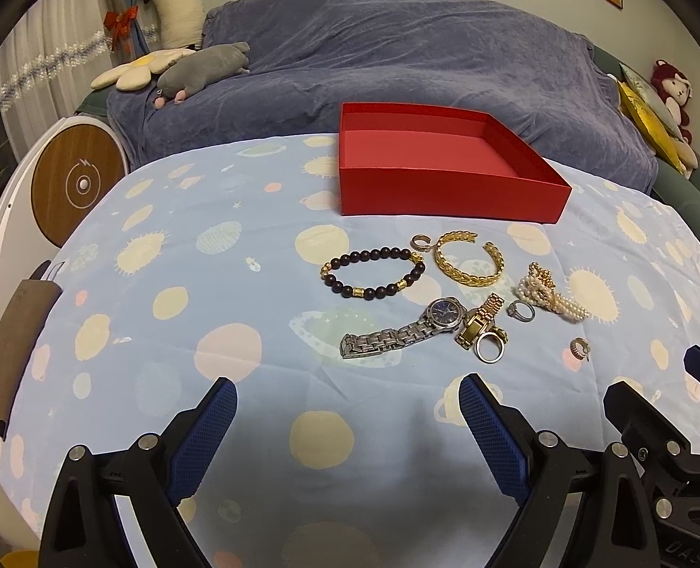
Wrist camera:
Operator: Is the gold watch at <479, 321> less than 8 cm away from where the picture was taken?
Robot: no
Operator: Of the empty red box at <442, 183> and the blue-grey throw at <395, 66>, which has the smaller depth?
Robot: empty red box
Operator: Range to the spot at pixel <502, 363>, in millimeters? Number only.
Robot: 165
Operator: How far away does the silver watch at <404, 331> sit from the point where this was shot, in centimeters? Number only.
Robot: 18.1
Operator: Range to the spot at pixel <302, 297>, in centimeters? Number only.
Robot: 20.5
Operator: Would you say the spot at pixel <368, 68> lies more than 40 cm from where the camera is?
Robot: yes
